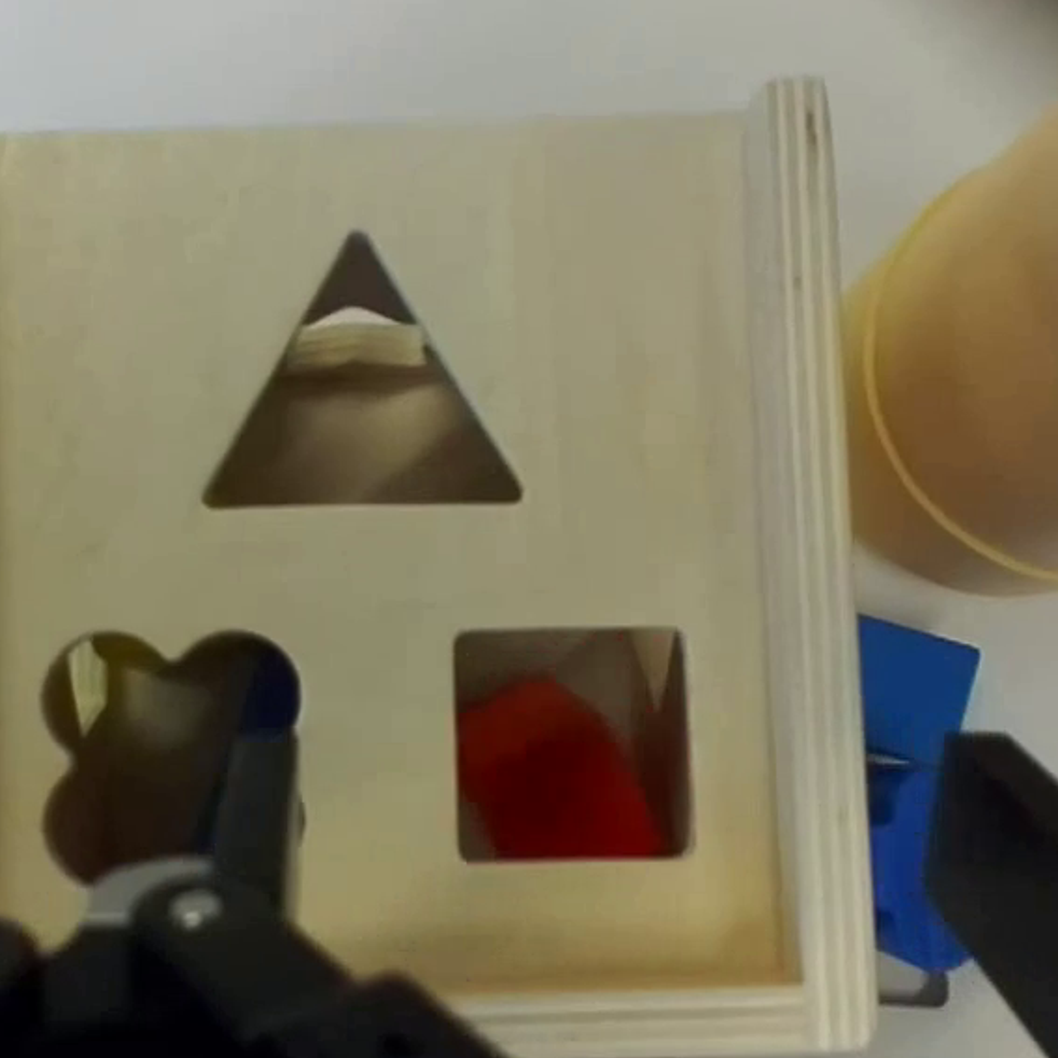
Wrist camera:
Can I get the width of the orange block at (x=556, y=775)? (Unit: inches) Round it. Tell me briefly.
A grasp on the orange block at (x=556, y=775) requires a jaw opening of about 1 in.
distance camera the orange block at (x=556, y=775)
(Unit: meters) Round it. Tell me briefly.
The camera is separated from the orange block at (x=556, y=775) by 0.21 m.
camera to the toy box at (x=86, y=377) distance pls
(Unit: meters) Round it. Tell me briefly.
The toy box at (x=86, y=377) is at a depth of 0.21 m.
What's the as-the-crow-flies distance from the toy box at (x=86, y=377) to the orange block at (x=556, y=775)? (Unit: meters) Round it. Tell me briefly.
Straight-line distance, the toy box at (x=86, y=377) to the orange block at (x=556, y=775): 0.09 m.
